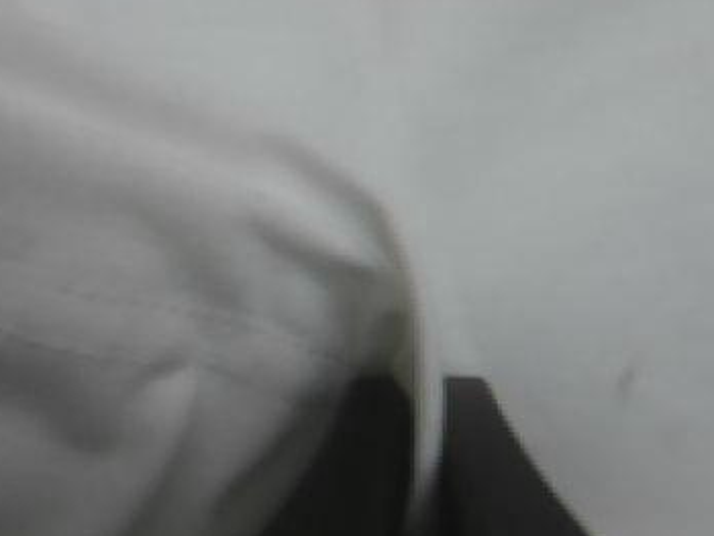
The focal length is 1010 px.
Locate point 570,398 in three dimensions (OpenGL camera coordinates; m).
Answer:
(0.028, -0.017, -0.135)

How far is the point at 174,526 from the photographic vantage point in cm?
12.5

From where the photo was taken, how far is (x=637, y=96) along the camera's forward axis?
12.7cm

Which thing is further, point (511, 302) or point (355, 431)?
point (511, 302)

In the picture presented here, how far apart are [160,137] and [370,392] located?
0.038 metres

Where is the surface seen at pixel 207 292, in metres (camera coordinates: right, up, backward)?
(-0.018, -0.003, -0.121)

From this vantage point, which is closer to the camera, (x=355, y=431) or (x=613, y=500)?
(x=355, y=431)

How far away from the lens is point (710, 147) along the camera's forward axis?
13.0 centimetres

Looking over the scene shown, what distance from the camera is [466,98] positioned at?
0.125 metres

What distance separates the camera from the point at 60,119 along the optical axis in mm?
116

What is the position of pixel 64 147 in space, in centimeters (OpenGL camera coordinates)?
(-3.3, 1.4, -11.6)

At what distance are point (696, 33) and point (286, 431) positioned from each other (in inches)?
2.84

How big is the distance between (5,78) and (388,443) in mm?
59

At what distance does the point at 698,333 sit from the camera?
13.5cm

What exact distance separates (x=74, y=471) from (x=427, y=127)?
5.9 centimetres

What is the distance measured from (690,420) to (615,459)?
0.46 inches

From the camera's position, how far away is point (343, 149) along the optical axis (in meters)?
0.121

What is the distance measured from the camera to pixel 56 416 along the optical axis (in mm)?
122

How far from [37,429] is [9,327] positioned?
0.042 feet

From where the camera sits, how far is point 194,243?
11.9cm
